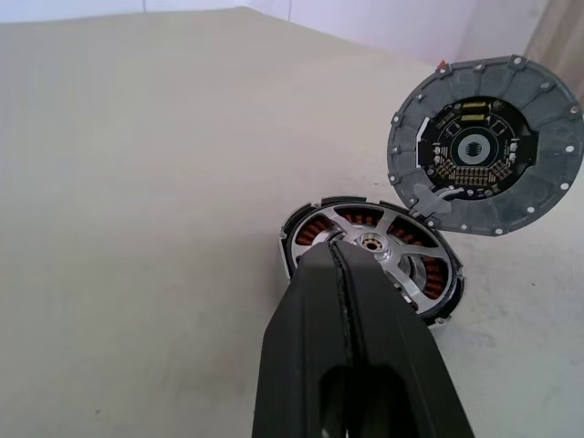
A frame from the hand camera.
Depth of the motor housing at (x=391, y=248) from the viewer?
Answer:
Its depth is about 15.8 centimetres.
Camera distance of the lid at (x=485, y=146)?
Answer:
Depth: 15.5 centimetres.
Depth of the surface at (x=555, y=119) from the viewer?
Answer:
14.0 centimetres or so.
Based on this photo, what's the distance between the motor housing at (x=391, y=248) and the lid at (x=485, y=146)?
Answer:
roughly 6.0 centimetres
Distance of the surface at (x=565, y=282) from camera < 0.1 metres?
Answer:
no
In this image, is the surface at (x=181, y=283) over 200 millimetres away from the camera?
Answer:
no
